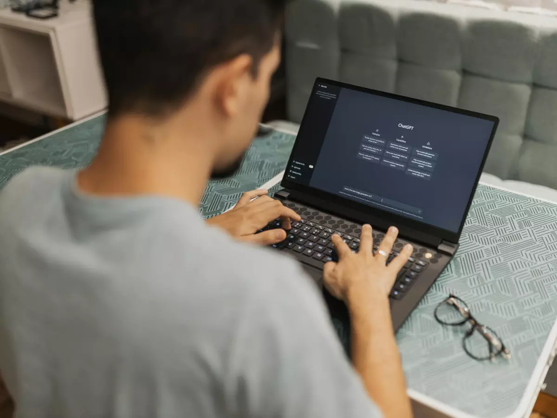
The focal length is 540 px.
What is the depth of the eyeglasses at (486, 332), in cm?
80.9
